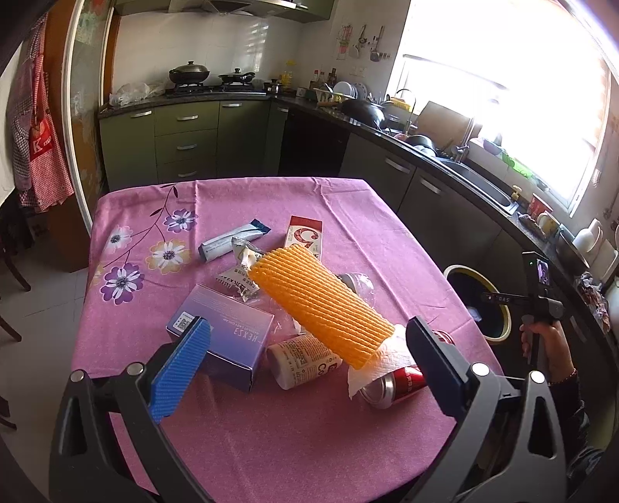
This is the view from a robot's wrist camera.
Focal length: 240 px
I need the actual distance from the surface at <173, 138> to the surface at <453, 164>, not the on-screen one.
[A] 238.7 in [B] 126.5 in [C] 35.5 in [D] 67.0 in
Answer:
D
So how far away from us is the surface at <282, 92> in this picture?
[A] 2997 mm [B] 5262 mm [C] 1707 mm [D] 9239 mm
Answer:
C
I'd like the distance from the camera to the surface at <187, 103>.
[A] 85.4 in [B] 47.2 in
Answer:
B
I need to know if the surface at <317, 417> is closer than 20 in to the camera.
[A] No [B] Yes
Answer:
B
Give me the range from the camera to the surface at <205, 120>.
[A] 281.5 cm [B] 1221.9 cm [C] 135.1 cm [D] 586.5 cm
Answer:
C
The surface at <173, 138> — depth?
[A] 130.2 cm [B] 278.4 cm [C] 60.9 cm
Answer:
A
